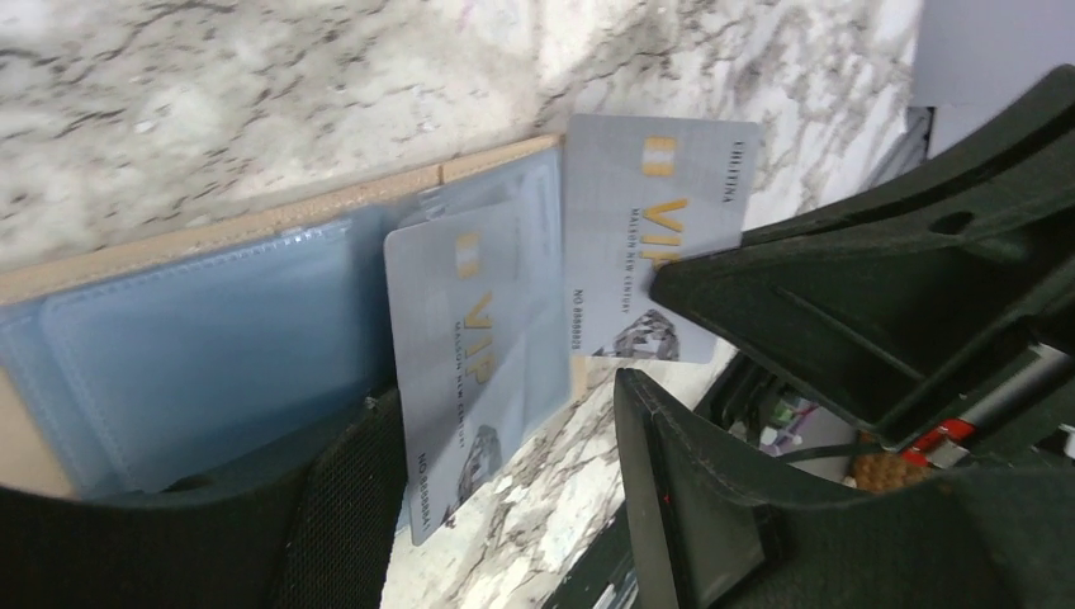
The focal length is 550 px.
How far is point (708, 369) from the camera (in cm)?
31.3
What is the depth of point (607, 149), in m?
0.17
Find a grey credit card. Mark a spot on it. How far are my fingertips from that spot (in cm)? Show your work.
Where the fingertips would meet: at (515, 380), depth ≈ 14.9 cm
Grey credit card: at (658, 171), depth ≈ 16.3 cm
Forward = object depth − fingertip depth = 16.3 − 14.9 = 1.4 cm
Right of the fingertips ≈ 4.2 cm
Down from the fingertips ≈ -6.0 cm
Distance = √(forward² + right² + down²) = √(1.4² + 4.2² + (-6.0)²) = 7.5 cm
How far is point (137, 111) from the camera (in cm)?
9.6
